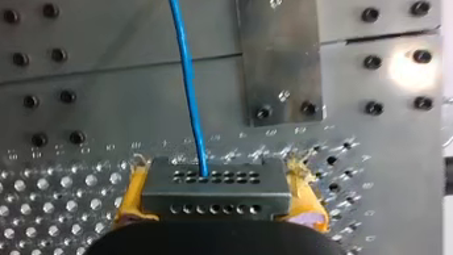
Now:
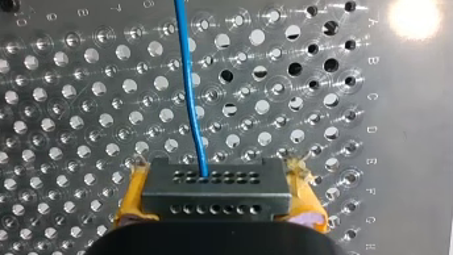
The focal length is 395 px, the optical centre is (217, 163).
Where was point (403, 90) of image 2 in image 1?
[394, 206]
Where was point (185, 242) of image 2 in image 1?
on the gripper
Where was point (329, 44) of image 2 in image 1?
[332, 169]
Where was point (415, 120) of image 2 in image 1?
[405, 230]
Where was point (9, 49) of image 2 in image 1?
[74, 170]
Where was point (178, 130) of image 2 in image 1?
hidden
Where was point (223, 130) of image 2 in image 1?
hidden
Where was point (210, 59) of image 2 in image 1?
hidden
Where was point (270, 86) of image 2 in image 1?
hidden
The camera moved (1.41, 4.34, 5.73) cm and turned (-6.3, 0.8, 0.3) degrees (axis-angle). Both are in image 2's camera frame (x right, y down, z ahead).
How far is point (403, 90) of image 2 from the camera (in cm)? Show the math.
Same point in image 1: (394, 206)
Lens distortion: small
Corrected for the turn = (394, 206) rotated by (6.3, -0.8, -0.3) degrees = (387, 161)
Disparity in y = 161 − 90 = 71 px
Pixels from centre = 161 − 163 = -2 px
Depth = (focal length × move down − pixels from centre × move ahead) / disparity = (395 × 4.34 − (-2) × 5.73) / 71 = (1714.3 − (-11.46)) / 71 = 1725.76 / 71 = 24.3 cm
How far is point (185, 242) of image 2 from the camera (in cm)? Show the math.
Same point in image 1: it moves with the camera, so can't triangulate
Estimated depth ≈ 8.3 cm
